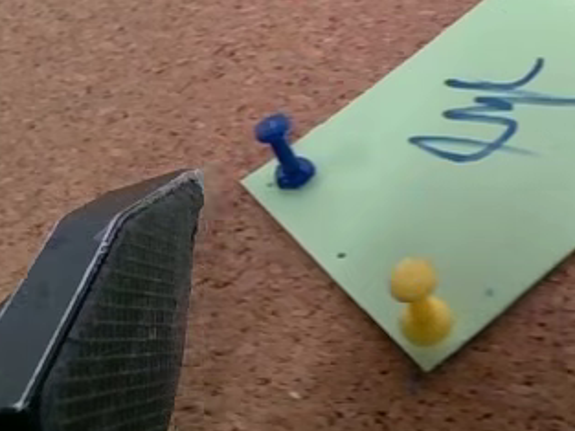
what depth is the green note seen at column 502, row 151 at
Report lengths in cm.

Roughly 12.5 cm from the viewpoint.

Where along the depth axis is the point at column 399, row 182, counting from the camera? Report lengths in cm.

Roughly 12.7 cm from the viewpoint.

Work out how far the point at column 439, row 239 is from the camera's viewpoint. Report lengths in cm.

Around 11.8 cm.

